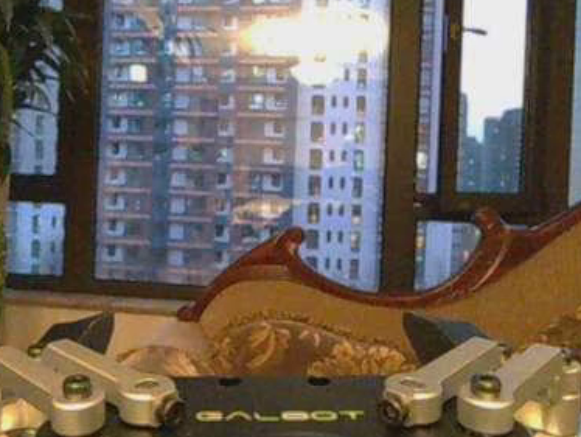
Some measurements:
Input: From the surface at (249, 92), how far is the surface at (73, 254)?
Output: approx 0.929 m
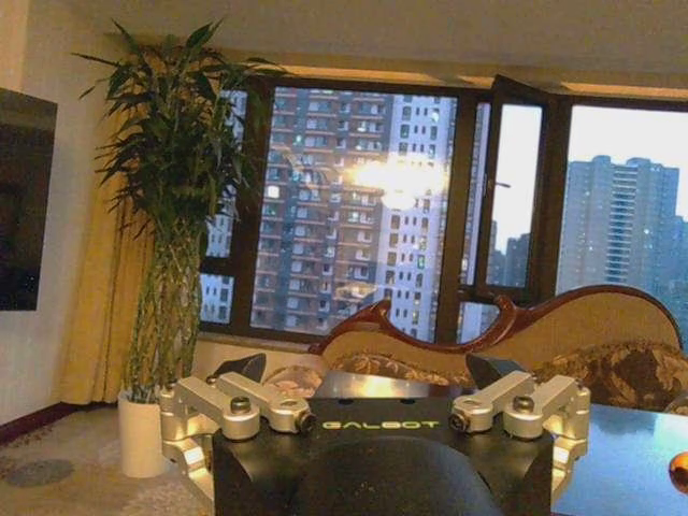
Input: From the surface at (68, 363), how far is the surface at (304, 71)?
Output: approx 1.996 m
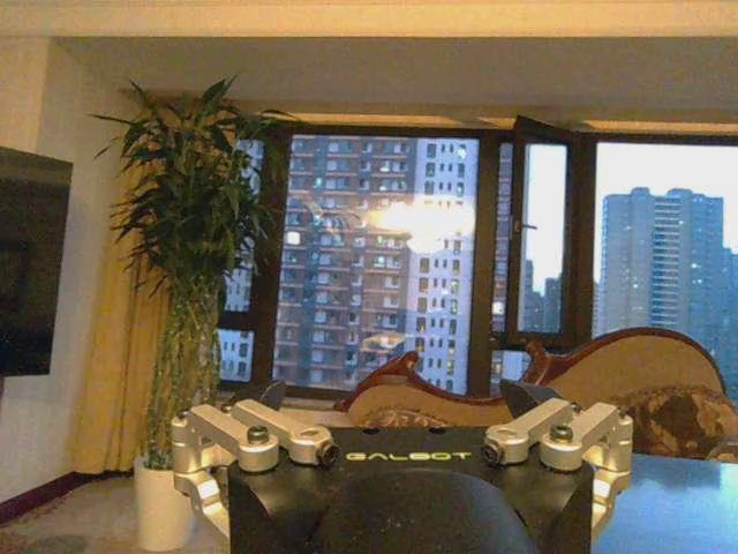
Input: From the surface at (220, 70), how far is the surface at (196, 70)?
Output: approx 0.105 m
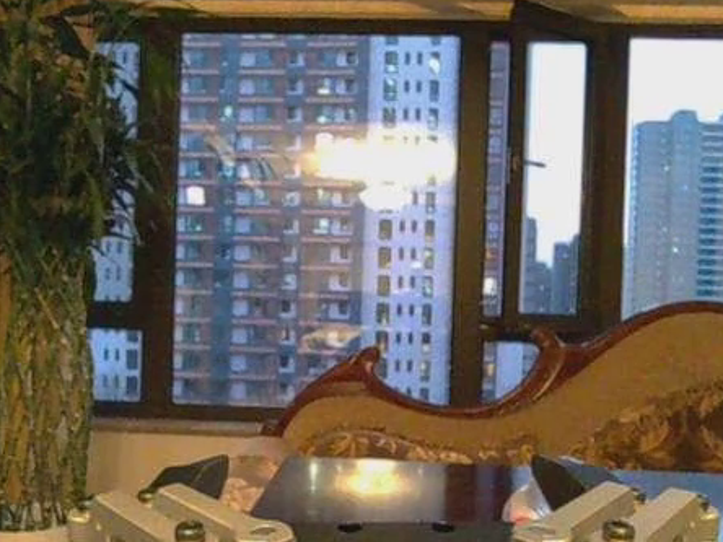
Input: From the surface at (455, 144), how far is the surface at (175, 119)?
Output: approx 1.104 m
